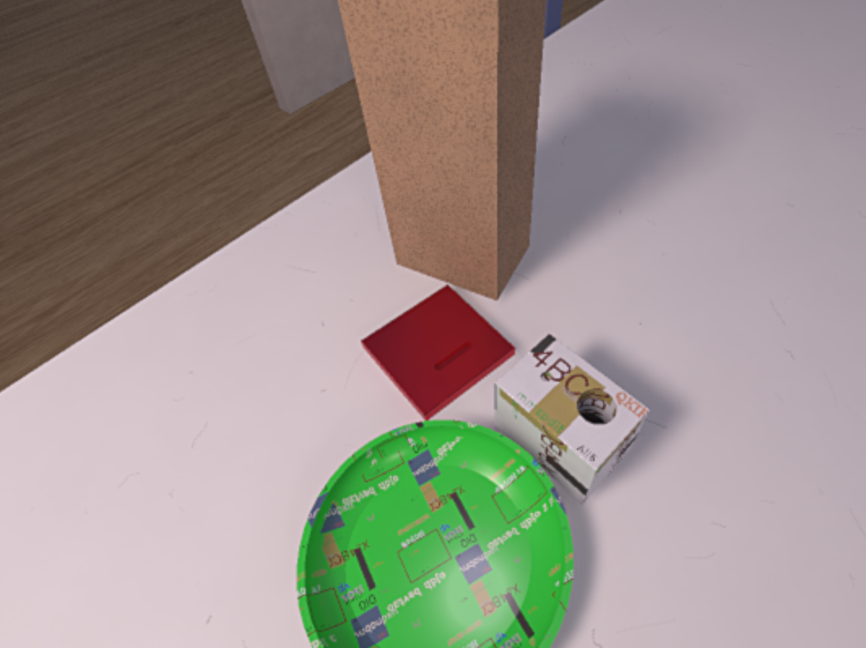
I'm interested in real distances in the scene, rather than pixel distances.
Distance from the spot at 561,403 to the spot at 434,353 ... 0.102 m
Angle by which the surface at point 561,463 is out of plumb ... 0 degrees
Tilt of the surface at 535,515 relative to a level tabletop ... 36 degrees
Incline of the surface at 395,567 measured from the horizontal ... 0 degrees
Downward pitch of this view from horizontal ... 54 degrees
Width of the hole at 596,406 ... 0.020 m
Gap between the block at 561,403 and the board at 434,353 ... 0.025 m
